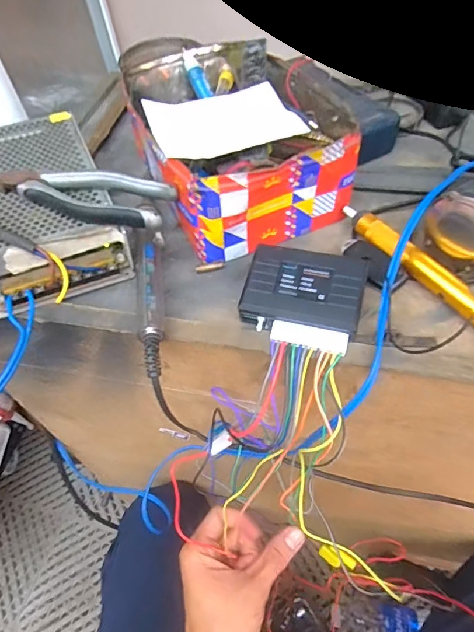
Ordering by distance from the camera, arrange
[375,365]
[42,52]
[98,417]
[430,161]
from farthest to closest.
1. [42,52]
2. [98,417]
3. [430,161]
4. [375,365]

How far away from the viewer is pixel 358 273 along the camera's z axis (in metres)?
0.305

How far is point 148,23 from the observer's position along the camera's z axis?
74.4 centimetres

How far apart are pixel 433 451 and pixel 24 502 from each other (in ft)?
2.846

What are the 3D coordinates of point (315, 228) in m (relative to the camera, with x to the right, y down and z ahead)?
(0.072, -0.080, 0.388)

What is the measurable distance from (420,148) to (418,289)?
0.207 meters

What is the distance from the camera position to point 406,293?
0.336 meters

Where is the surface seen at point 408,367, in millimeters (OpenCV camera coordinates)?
(117, 35, 287)

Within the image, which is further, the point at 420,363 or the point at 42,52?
the point at 42,52

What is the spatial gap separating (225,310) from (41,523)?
800mm

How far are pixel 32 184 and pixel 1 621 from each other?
84.6cm

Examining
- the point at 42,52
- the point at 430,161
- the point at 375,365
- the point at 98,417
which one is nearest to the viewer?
the point at 375,365

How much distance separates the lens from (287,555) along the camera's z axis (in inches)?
15.25

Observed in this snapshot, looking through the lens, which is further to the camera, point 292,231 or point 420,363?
point 292,231

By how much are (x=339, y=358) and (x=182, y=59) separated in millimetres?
370

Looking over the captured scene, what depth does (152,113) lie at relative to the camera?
365mm

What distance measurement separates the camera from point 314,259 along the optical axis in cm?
31.7

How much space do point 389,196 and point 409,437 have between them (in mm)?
224

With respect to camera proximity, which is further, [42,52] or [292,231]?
[42,52]

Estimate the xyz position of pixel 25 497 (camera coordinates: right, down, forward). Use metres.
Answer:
(-0.454, 0.391, 0.911)

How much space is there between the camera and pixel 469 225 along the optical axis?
30.5 centimetres

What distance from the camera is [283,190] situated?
0.338 meters

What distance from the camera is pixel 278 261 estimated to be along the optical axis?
1.042 feet
